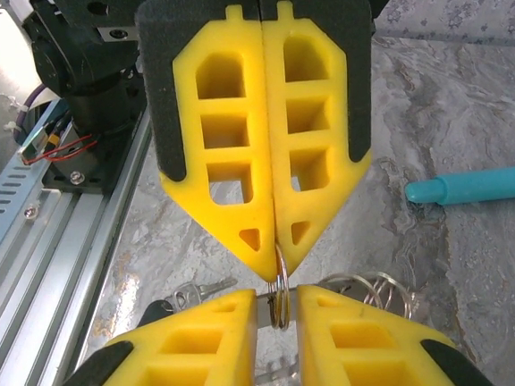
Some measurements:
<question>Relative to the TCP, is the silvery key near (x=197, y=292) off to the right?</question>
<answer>No</answer>
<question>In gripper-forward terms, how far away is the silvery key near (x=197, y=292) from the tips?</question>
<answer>Roughly 0.150 m.</answer>
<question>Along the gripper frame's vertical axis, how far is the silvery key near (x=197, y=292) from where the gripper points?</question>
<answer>Down: 0.142 m.</answer>
